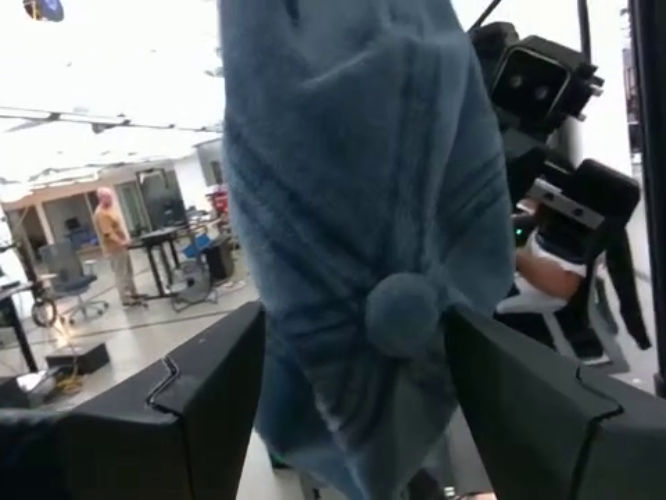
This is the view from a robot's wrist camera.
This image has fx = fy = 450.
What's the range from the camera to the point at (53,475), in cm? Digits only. 3.5
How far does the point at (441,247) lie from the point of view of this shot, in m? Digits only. 0.118
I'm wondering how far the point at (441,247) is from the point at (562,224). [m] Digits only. 0.246
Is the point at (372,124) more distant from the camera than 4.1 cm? yes
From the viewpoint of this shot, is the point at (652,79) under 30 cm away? no
